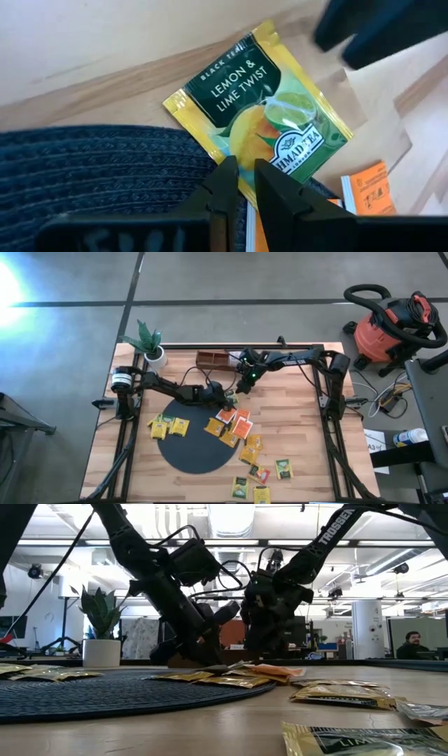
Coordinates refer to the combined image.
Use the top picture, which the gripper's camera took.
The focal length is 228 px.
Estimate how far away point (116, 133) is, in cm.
8.0
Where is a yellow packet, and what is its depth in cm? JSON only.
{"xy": [262, 112], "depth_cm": 10.2}
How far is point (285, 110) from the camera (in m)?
0.10
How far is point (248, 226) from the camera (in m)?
0.10
